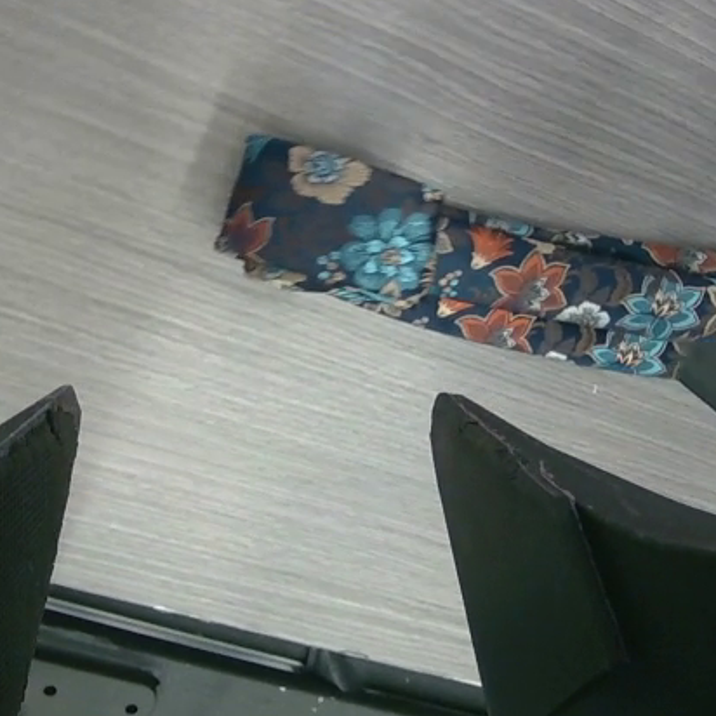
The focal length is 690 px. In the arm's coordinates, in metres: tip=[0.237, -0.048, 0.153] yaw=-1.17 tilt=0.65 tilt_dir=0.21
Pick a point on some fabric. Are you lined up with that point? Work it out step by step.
Fabric: at (336, 226)
Where the gripper would land if it went straight down: (216, 280)
Offset right in the image: about 0.036 m
Offset up in the image: about 0.028 m
Image right, in the arm's axes = (cos(yaw), sin(yaw)) = (cos(-1.17), sin(-1.17)) = (0.390, -0.921)
Image up, in the arm's axes = (-sin(yaw), cos(yaw)) = (0.921, 0.390)
Move = offset right * image right + offset up * image up = 0.036 * (0.390, -0.921) + 0.028 * (0.921, 0.390) = (0.040, -0.022) m
Goal = tip + move = (0.237, -0.048) + (0.040, -0.022) = (0.277, -0.070) m
Distance to move = sqrt(0.040^2 + (-0.022)^2) = 0.046 m
Lined up (within 0.02 m)? 0.046 >= 0.02, so no
